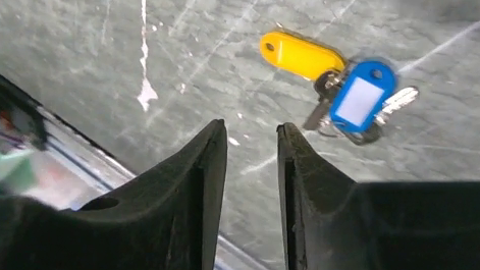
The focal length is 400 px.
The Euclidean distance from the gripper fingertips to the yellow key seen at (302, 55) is 2.8 inches.
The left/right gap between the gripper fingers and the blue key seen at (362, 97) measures 2.0 inches to the right.
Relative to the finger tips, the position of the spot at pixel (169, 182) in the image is lower.
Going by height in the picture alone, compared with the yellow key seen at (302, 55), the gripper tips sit lower.
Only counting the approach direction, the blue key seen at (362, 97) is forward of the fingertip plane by 1.6 inches.
